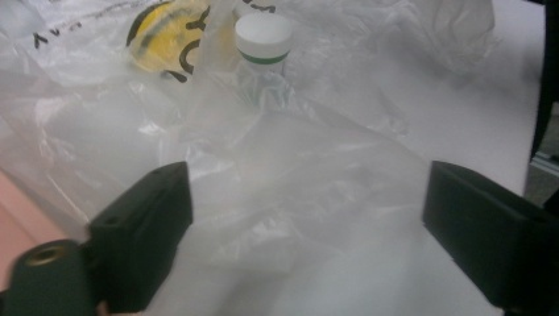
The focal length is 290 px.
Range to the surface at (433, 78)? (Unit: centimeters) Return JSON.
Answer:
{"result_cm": 27.2}
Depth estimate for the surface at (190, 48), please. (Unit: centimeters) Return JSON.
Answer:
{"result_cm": 25.7}
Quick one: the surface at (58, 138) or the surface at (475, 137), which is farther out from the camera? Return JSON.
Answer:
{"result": "surface at (475, 137)"}
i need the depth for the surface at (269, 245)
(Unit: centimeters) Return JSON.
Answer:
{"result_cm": 16.3}
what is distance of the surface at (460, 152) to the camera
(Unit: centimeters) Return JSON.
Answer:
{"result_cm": 22.1}
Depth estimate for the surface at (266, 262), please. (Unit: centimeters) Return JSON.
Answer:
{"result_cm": 15.7}
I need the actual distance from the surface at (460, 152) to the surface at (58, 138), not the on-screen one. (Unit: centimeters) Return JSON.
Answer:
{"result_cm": 29.1}
